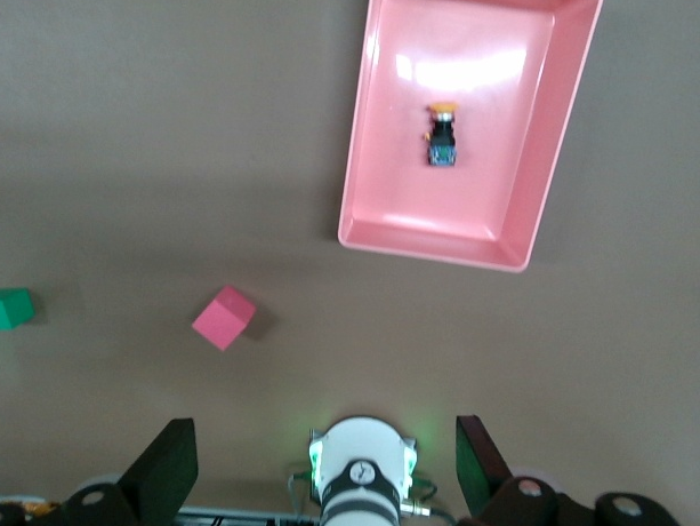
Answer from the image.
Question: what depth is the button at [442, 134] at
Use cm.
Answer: Approx. 57.7 cm.

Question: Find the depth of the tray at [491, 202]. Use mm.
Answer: Approx. 634 mm.

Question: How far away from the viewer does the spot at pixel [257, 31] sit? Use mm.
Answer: Approx. 576 mm.

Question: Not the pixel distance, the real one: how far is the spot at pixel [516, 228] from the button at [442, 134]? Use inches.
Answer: Approx. 6.4 in.

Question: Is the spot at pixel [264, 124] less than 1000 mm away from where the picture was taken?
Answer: Yes.

